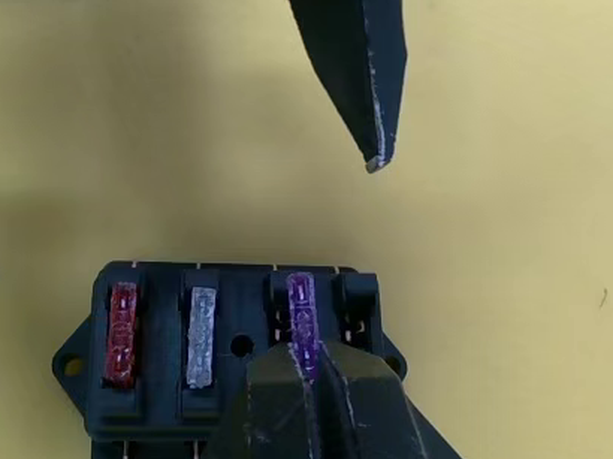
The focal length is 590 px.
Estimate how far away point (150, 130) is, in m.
0.16
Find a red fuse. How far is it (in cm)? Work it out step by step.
Location: (121, 335)
Edges: (118, 388), (125, 283)
Size in pixels = sqrt((125 - 118)**2 + (388 - 283)**2) = 105 px
Real size ~ 2.2 cm
Distance = focal length * real size / size in pixels = 590 * 2.2 / 105 = 12.4 cm
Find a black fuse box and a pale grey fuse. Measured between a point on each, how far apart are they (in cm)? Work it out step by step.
Black fuse box: at (151, 428), depth ~ 11.6 cm
Pale grey fuse: at (204, 295), depth ~ 12.1 cm
Difference in the image plane ~ 2.8 cm
Depth difference = 12.1 - 11.6 = 0.5 cm
Straight-line distance = sqrt(difference in the image plane**2 + depth difference**2) = sqrt(2.8**2 + 0.5**2) = 2.8 cm
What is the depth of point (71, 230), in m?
0.15
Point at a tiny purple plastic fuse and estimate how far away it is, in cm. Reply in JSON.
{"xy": [301, 283], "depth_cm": 12.2}
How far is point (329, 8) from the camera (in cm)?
11.5
